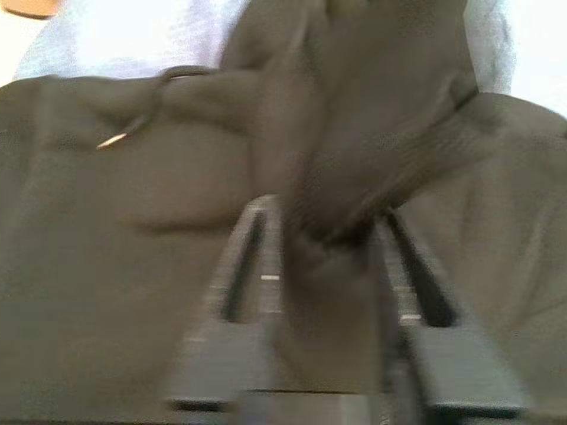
Compared with pixel (17, 199), is pixel (118, 291) closer to the camera?

Yes

Estimate how far from the lens the garment located at (54, 236) is. [millimeters] A rough figure will do.

231 mm

Range to pixel (504, 39)? [millimeters] A rough figure will do.

331 mm

Q: distance between pixel (504, 39) and the garment located at (54, 236)? [millimeters] A rough figure will do.

389 mm

